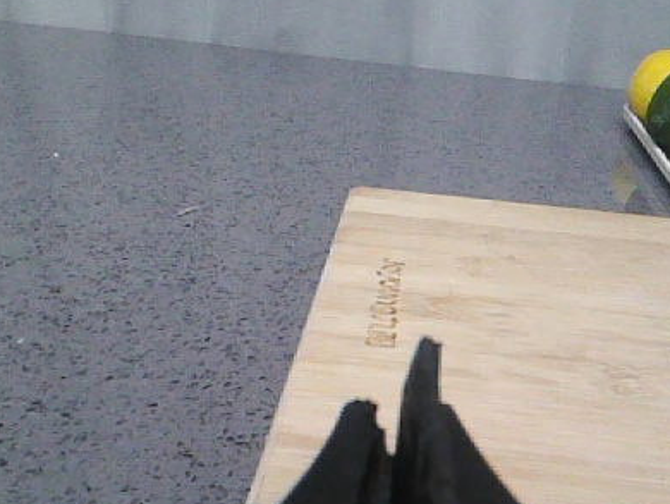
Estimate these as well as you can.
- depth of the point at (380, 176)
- Maybe 48.3 cm.
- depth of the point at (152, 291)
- Maybe 33.7 cm.
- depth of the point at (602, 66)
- Maybe 74.7 cm.
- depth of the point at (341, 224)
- Maybe 37.0 cm.
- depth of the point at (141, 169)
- Maybe 46.9 cm.
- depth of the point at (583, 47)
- Maybe 74.2 cm.
